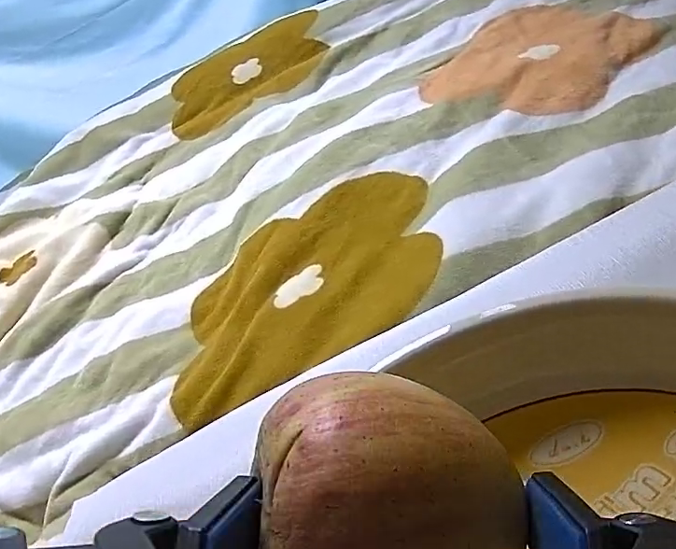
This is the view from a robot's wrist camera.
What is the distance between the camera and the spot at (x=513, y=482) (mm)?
130 mm
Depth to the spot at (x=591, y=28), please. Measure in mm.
767 mm
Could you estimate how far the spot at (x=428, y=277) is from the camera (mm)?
528 mm
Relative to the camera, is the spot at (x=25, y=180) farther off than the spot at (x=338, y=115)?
yes
